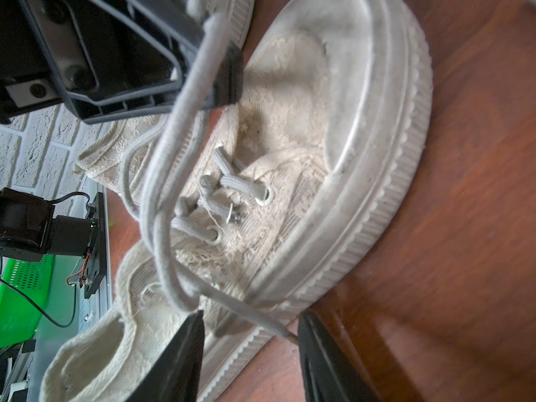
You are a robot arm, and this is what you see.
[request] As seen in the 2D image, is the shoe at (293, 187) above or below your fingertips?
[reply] Above.
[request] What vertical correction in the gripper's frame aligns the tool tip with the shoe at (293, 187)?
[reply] Up by 2.1 in.
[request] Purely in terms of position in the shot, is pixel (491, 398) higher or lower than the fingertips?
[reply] Lower.
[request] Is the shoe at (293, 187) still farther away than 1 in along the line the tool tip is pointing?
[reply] No.
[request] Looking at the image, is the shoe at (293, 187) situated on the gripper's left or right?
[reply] Right.
